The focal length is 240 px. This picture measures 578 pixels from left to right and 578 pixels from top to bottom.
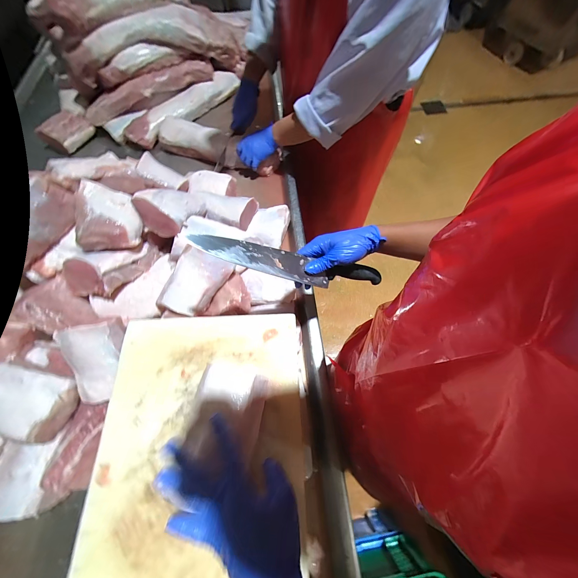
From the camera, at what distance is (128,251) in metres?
0.525

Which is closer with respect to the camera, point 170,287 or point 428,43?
point 170,287

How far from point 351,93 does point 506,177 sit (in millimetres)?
560

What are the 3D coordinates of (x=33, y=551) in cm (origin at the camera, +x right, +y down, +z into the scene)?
(-48.6, 49.9, 46.3)

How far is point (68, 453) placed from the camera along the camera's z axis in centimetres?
43.5

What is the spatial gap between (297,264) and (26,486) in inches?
25.65

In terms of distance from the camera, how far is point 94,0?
783 millimetres

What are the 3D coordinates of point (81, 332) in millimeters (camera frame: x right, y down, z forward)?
(-400, 83, 470)

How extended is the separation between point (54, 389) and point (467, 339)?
671 millimetres

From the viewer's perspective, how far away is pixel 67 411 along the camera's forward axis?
0.479 m

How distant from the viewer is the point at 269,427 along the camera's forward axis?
1.226 feet

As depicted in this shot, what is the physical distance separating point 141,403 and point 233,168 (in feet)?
2.529

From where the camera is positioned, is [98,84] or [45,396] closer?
[45,396]

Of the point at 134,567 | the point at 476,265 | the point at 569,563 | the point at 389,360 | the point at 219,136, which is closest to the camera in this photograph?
the point at 569,563

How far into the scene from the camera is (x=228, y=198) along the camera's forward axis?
67.4 centimetres

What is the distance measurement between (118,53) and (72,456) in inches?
47.84

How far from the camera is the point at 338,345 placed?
144.3 centimetres

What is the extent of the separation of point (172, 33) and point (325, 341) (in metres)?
1.511

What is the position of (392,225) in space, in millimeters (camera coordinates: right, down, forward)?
(173, -106, 406)

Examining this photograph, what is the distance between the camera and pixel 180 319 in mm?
440

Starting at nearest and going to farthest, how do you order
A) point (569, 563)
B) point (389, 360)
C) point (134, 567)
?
point (569, 563) < point (389, 360) < point (134, 567)

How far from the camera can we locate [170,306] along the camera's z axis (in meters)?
0.503

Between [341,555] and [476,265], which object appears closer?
[476,265]
